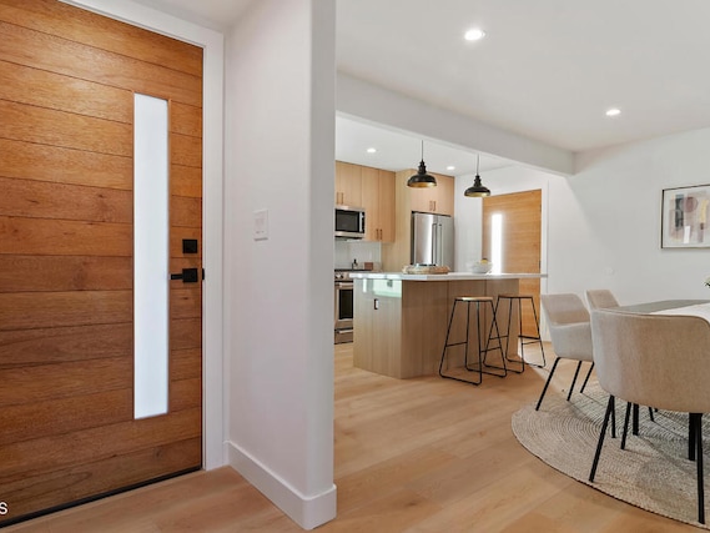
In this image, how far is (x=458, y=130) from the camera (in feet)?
14.0

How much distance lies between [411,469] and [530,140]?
4.17m

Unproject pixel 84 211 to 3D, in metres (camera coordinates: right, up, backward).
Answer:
(-1.18, 0.24, -1.90)

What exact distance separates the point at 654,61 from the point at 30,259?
3953mm

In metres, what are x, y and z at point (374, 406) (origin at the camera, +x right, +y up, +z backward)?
(0.15, -1.02, -3.20)

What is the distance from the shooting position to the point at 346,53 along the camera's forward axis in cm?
303

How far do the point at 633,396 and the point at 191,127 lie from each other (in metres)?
2.41

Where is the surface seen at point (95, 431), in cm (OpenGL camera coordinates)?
(-114, -73, -193)

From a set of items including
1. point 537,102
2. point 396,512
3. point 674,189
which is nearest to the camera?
point 396,512

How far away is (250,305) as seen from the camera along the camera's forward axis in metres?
2.13

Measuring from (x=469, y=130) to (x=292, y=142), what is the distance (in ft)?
9.99

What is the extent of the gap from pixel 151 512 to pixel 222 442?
0.49 m

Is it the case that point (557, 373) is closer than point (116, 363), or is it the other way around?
point (116, 363)

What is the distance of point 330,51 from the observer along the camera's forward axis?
176 centimetres

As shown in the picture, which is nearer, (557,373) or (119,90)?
(119,90)

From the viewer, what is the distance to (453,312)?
169 inches

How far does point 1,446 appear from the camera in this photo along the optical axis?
1.72 m

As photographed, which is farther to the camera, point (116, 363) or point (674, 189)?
point (674, 189)

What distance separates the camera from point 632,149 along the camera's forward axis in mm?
5117

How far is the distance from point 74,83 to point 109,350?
1169mm

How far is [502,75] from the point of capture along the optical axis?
3.36 meters

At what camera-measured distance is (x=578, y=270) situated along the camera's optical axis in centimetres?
556

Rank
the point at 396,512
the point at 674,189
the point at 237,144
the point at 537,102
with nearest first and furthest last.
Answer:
the point at 396,512 → the point at 237,144 → the point at 537,102 → the point at 674,189
